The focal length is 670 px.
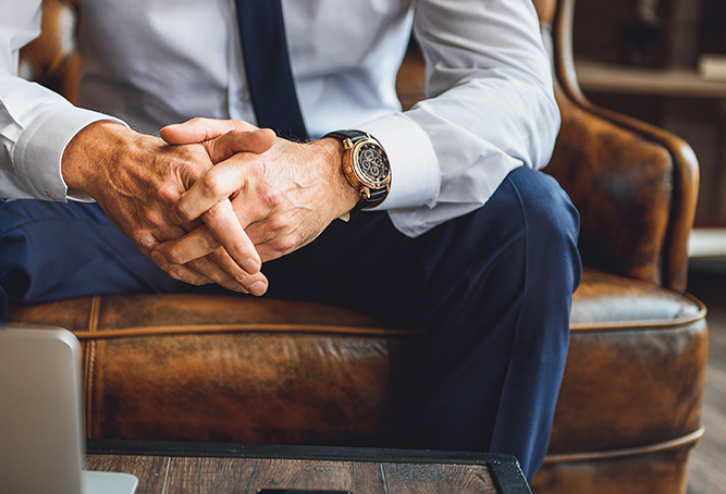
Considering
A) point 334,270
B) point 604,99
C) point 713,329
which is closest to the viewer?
point 334,270

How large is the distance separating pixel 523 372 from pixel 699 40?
195 cm

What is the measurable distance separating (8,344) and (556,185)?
0.65 metres

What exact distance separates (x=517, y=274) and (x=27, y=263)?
58 cm

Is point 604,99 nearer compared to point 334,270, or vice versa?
point 334,270

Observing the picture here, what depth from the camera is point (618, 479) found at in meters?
0.93

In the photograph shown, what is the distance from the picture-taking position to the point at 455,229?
2.66 ft

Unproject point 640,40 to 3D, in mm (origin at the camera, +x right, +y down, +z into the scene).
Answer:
(823, -612, 2011)

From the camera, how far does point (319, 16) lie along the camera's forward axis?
3.13 feet

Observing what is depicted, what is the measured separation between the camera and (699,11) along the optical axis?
2.22 metres

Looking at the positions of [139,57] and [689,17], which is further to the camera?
[689,17]

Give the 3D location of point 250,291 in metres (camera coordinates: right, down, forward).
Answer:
(-0.12, 0.05, 0.74)

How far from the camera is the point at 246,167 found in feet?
2.24

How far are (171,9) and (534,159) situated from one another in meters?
0.54

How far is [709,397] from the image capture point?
1535 mm

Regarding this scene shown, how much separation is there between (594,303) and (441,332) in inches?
9.4

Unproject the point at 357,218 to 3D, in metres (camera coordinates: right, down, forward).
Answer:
(-0.01, -0.04, 0.89)

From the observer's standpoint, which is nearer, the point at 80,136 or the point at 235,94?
the point at 80,136

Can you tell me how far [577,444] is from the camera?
0.90 meters

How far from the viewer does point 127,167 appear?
0.69 m

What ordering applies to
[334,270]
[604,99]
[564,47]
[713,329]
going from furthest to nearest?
[604,99], [713,329], [564,47], [334,270]

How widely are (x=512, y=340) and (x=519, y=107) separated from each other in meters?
0.30

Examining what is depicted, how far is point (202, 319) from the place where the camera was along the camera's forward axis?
2.72 feet
